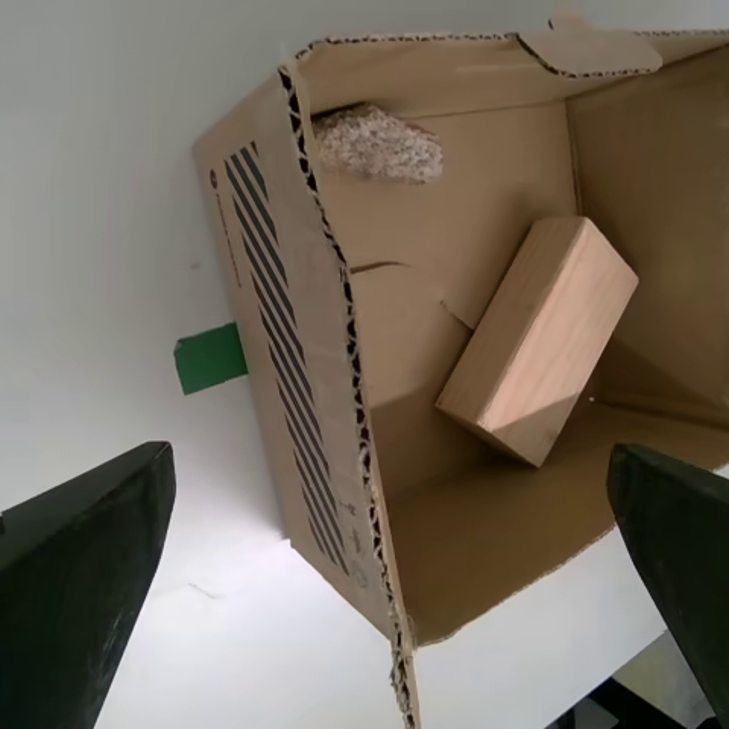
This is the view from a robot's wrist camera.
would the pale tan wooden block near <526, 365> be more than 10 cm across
No.
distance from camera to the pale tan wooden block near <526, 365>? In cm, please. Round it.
Its depth is about 31 cm.
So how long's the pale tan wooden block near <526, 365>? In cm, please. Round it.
Roughly 13 cm at its longest.
